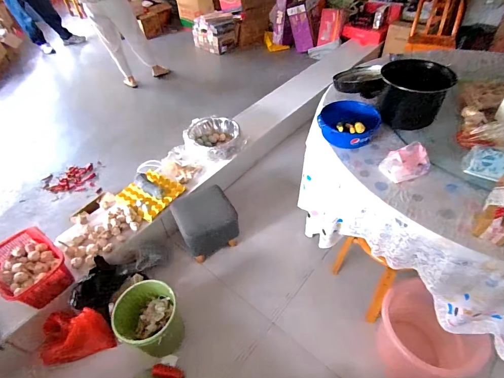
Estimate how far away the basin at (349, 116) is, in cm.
107.1
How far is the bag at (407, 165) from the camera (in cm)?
92.7
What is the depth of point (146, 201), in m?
1.660
